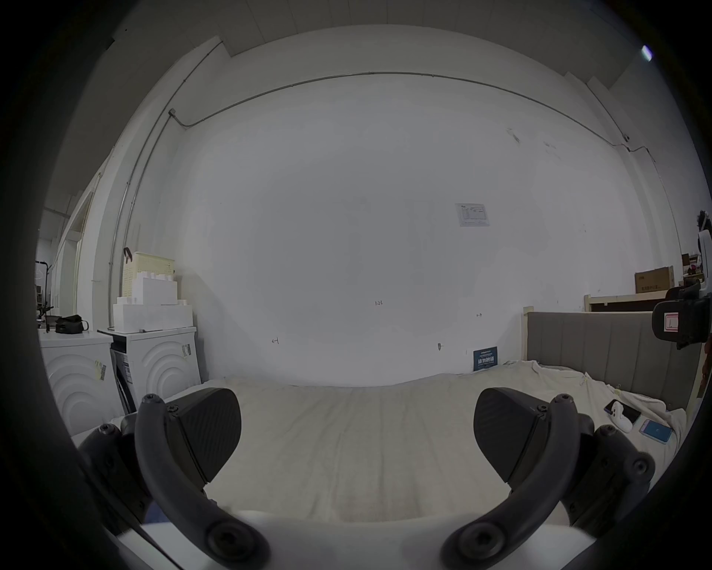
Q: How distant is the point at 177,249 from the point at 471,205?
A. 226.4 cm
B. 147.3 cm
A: A
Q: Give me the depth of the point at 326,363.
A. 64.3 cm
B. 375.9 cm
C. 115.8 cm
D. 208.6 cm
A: C
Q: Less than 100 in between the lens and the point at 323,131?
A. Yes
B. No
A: A
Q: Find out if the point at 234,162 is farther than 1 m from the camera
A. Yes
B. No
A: A
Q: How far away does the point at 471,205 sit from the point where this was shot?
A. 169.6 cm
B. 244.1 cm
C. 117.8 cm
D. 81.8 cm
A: C
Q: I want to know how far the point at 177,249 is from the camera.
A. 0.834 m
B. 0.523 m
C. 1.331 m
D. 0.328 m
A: C
